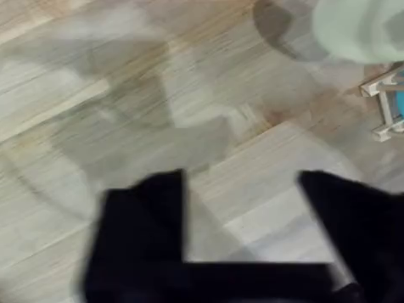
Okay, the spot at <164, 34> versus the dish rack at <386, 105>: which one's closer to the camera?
the spot at <164, 34>
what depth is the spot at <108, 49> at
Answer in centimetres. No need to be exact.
35 centimetres
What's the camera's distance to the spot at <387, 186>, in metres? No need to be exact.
0.49 metres
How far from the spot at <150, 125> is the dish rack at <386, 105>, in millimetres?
326 millimetres
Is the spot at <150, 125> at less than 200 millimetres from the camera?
no
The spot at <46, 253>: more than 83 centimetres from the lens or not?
no
